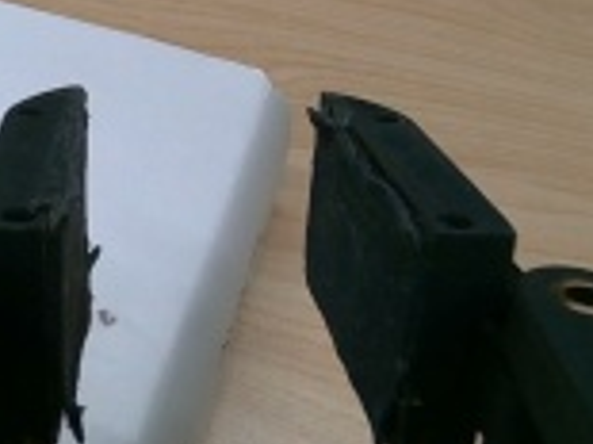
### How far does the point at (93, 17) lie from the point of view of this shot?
The camera is 10.4 in from the point at (93, 17).

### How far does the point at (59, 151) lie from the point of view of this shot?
The camera is 3.3 in from the point at (59, 151).

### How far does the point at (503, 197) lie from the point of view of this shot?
The camera is 9.6 in from the point at (503, 197).

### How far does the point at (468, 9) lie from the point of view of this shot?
The camera is 12.1 in from the point at (468, 9).

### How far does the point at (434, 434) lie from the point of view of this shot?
The camera is 3.3 in from the point at (434, 434).

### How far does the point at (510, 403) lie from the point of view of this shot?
The camera is 3.0 in from the point at (510, 403).

